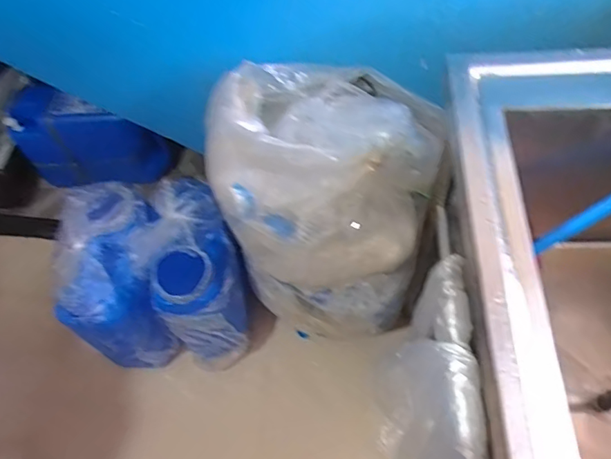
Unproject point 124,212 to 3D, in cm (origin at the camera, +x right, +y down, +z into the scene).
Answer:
(-42.7, -4.0, 121.6)

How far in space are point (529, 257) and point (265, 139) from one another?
1.370 feet

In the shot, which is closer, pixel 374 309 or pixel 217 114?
pixel 217 114

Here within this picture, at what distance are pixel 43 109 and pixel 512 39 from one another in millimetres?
1363

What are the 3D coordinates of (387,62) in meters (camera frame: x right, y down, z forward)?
(0.158, -0.322, 0.996)

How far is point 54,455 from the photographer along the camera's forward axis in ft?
4.51

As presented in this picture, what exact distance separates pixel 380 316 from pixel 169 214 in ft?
1.65

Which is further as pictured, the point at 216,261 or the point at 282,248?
the point at 216,261

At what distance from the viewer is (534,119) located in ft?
2.22

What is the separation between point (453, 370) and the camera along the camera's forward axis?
79.5 centimetres

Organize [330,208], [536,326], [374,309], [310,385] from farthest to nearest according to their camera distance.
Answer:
[310,385] → [374,309] → [330,208] → [536,326]

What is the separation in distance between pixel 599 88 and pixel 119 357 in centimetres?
118.6

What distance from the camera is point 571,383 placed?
2.735 feet

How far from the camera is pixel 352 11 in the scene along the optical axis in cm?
95.3

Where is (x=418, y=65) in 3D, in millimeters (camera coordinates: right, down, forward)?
(216, -314, 990)

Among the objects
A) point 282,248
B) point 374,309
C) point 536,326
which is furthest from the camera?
point 374,309

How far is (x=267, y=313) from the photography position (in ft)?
4.71

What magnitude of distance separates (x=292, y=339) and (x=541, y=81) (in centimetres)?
97.9

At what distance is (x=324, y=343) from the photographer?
141.6 cm

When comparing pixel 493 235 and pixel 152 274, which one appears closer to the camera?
pixel 493 235

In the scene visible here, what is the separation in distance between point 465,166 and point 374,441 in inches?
38.00

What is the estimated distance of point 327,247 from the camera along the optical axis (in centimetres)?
89.3

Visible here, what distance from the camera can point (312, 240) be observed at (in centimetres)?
90.3
